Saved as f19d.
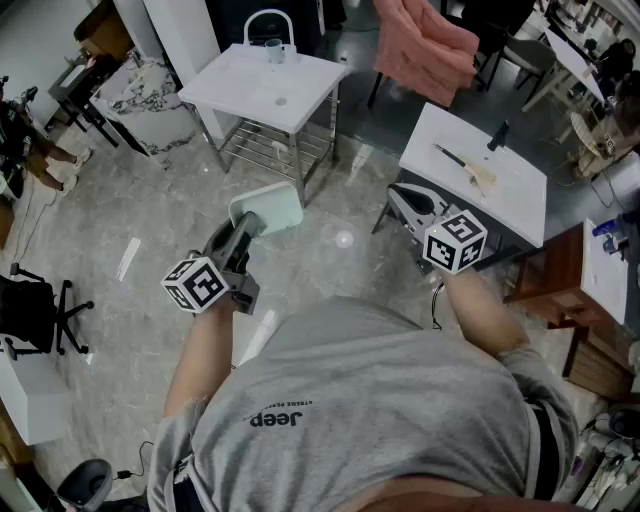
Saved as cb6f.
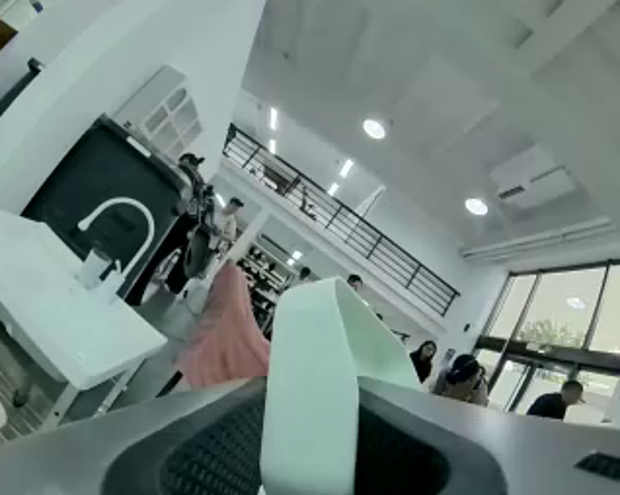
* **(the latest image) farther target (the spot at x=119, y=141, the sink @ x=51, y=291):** The spot at x=119, y=141.
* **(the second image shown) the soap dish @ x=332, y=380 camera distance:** 10 centimeters.
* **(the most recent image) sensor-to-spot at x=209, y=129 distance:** 397 centimeters.
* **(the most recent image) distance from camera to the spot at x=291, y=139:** 778 centimeters.
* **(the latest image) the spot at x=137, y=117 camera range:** 224 centimeters.
